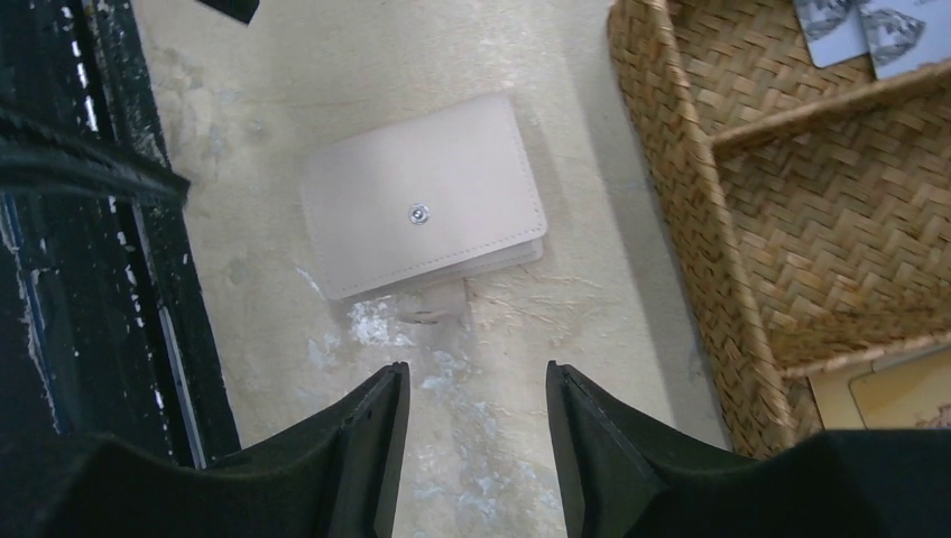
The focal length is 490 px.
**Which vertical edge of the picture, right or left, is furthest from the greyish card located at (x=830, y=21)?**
left

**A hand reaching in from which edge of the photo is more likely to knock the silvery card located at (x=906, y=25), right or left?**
right

